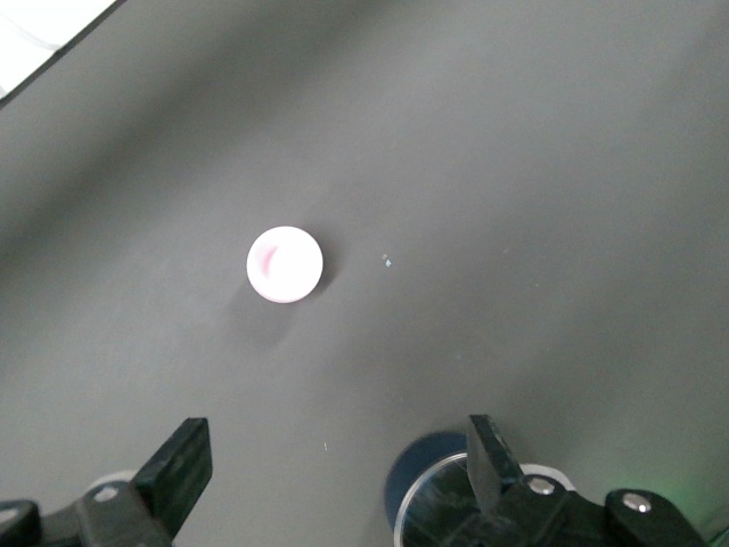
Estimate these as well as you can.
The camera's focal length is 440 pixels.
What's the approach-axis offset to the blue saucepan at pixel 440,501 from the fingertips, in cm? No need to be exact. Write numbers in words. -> thirty-two centimetres
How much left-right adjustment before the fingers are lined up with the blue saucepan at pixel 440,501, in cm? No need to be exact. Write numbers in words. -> right: nine centimetres
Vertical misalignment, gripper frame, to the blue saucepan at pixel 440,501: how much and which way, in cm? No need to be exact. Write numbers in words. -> down: twenty-two centimetres
